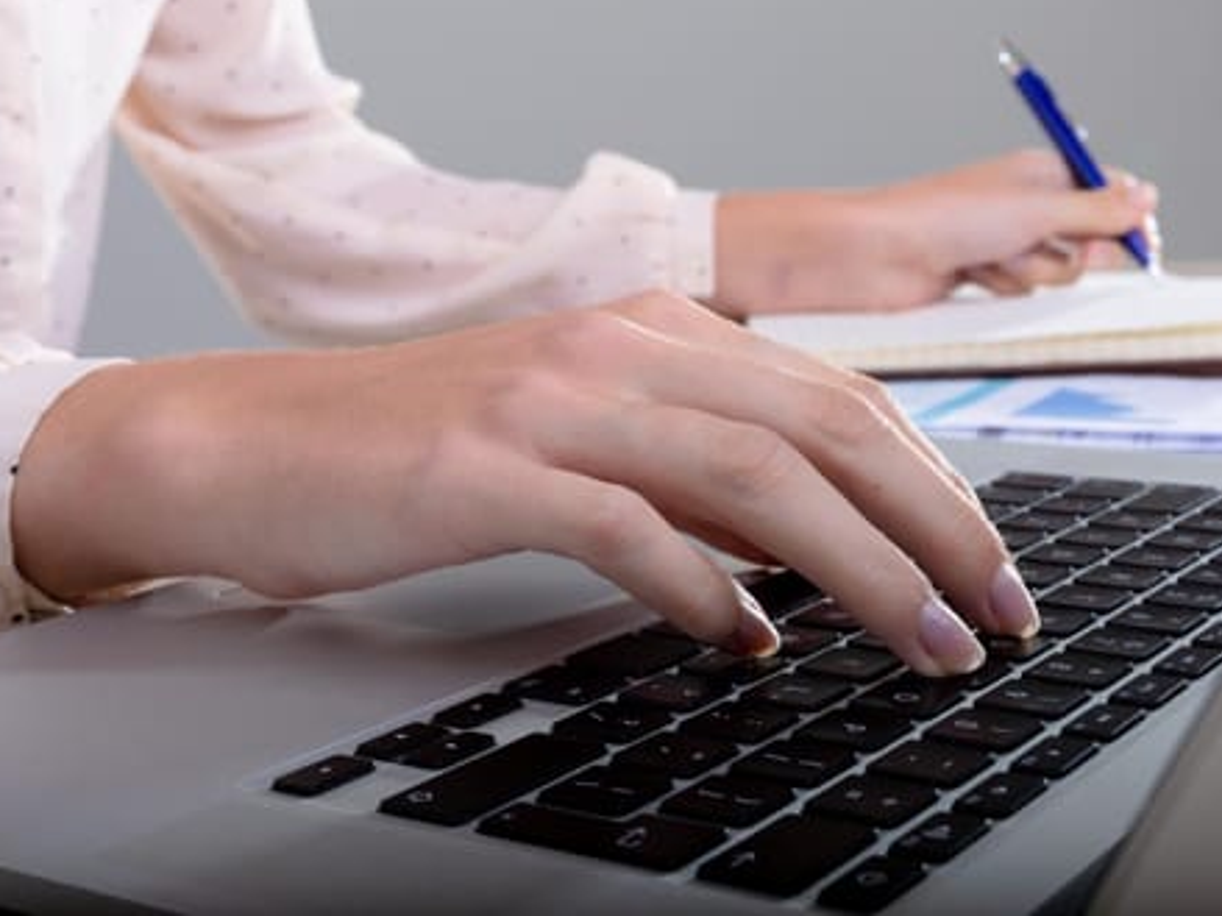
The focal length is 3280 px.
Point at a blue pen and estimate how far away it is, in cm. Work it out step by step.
Position in the image: (1067, 143)
Endpoints: (1000, 43), (1156, 271)
Span in pixels = sqrt((1156 - 1000)**2 + (271 - 43)**2) = 276 px
Actual span ~ 11.4 cm
Distance from the camera = focal length * actual span / span in pixels = 3280 * 11.4 / 276 = 135.5 cm
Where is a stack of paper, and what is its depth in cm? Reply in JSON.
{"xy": [1178, 407], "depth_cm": 104.7}
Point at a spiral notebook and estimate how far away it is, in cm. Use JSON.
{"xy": [1067, 329], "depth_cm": 114.1}
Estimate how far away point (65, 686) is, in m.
0.78
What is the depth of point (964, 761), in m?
0.71
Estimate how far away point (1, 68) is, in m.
1.07
